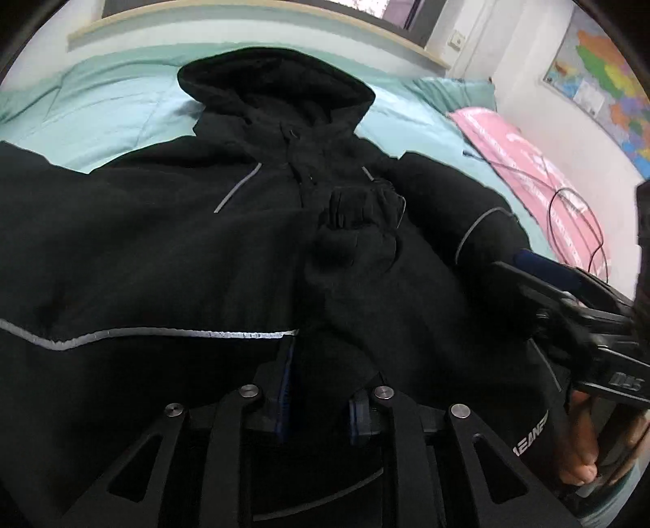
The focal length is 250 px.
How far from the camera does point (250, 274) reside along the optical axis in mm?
140

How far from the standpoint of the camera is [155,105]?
25.8cm

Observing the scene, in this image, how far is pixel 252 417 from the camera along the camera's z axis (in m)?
0.066

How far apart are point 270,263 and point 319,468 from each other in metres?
0.115

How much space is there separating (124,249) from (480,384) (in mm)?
261

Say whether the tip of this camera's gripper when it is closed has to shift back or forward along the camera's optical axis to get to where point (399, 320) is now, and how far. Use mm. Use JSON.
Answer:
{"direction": "forward", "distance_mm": 35}

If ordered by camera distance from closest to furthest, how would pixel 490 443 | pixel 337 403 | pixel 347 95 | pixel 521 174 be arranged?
pixel 490 443 < pixel 337 403 < pixel 347 95 < pixel 521 174

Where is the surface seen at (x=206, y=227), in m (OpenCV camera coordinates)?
(-0.074, -0.033, 0.150)

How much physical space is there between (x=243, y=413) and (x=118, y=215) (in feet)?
0.517

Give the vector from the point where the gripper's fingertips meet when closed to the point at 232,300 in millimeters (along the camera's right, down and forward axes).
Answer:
(-47, -23, 0)

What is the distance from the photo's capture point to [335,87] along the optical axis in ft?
0.963

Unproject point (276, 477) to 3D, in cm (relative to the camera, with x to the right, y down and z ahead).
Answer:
(-2.0, 9.0, 8.7)

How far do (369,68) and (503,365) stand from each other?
88.1 centimetres

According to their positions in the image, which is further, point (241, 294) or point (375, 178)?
point (375, 178)

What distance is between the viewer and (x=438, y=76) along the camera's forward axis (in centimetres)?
67.8

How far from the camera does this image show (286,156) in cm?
22.4

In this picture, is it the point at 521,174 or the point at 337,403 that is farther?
the point at 521,174

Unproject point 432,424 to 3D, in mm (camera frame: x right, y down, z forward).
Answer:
(35, 46, 64)

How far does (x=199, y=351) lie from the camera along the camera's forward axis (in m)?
0.113

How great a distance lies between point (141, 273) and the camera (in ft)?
0.391

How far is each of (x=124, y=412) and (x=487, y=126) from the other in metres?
0.938

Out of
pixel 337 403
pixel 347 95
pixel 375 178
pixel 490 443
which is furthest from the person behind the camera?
pixel 347 95

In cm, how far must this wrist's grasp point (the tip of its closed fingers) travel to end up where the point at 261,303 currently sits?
3.8

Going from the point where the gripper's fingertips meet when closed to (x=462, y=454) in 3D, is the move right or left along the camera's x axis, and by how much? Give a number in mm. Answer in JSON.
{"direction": "right", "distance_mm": 38}

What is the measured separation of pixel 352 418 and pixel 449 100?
3.076 feet

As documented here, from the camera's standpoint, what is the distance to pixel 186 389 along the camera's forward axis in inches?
3.99

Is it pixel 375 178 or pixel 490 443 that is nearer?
pixel 490 443
